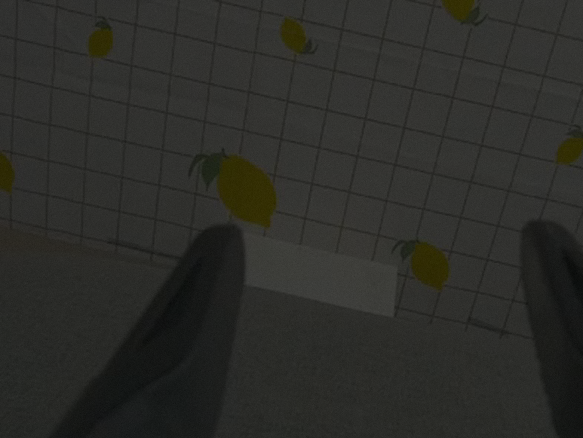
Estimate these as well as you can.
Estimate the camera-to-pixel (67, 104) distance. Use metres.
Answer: Maybe 0.971 m.
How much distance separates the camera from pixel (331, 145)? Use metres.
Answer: Looks like 0.936 m.
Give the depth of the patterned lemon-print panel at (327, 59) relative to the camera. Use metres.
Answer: 0.891 m, roughly.
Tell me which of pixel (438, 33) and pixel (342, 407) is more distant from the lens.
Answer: Pixel (438, 33) is the farther one.
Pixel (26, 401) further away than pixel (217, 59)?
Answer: no
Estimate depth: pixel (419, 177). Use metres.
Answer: About 0.932 m from the camera.
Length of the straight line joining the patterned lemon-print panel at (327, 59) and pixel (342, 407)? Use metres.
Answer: Around 0.600 m, point to point.
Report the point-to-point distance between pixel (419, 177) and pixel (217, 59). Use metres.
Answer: Around 0.294 m, point to point.
